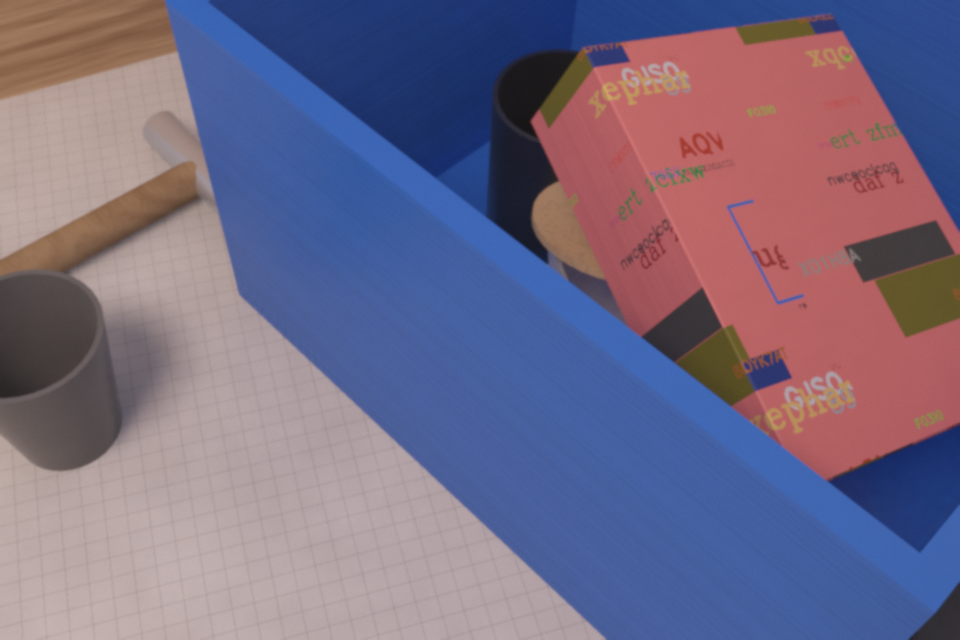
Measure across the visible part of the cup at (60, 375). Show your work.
Actual size ~ 11.0 cm
Edges: (60, 470), (61, 272)
Apparent size = sqrt((61 - 60)**2 + (470 - 272)**2) = 198 px
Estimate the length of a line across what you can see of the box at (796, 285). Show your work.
Actual size ~ 20.4 cm
Edges: (678, 35), (879, 459)
Apparent size = sqrt((879 - 678)**2 + (459 - 35)**2) = 469 px
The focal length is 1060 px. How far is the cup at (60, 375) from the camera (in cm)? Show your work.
Distance = focal length * actual size / apparent size = 1060 * 11.0 / 198 = 58.9 cm
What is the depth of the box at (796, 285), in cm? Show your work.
Distance = focal length * actual size / apparent size = 1060 * 20.4 / 469 = 46.1 cm
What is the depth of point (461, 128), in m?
0.71
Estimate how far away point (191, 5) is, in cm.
48.3
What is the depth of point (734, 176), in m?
0.46
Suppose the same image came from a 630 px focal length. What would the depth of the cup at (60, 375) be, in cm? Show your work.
Distance = focal length * actual size / apparent size = 630 * 11.0 / 198 = 35.0 cm
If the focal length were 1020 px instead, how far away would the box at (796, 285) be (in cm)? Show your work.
Distance = focal length * actual size / apparent size = 1020 * 20.4 / 469 = 44.4 cm
